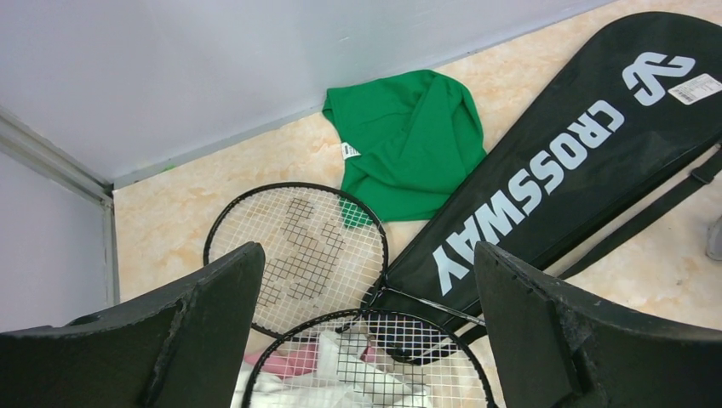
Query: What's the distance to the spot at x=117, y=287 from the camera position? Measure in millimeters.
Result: I'd estimate 510 millimeters.
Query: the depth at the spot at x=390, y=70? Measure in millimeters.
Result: About 618 millimeters.
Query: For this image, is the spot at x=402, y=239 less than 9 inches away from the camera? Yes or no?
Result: no
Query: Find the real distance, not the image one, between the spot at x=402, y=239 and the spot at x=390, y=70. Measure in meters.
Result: I'd say 0.303 meters.
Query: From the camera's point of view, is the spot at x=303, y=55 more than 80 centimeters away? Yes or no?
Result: no
